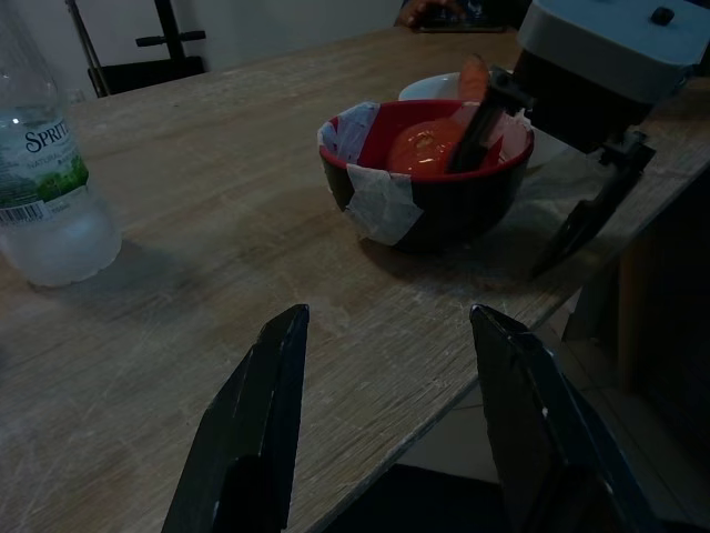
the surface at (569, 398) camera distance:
0.07 metres.
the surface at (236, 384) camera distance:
0.08 metres.
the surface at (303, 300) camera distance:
0.25 metres.
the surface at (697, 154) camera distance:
0.37 metres.
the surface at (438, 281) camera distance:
0.26 metres.
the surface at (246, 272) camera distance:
0.27 metres.
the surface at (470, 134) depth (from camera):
0.25 metres.
